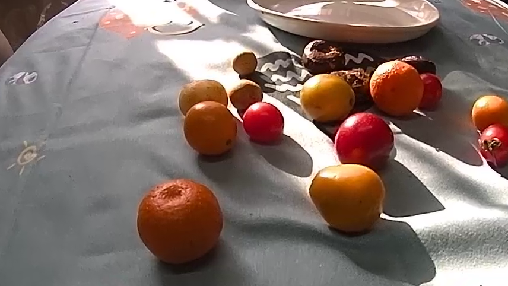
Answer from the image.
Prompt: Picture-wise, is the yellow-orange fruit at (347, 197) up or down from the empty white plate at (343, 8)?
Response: down

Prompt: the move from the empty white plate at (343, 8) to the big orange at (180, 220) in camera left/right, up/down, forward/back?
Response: 0.133 meters to the left, 0.280 meters down and 0.316 meters back

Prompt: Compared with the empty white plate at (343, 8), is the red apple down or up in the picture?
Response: down

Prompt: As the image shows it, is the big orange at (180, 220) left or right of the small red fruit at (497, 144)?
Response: left

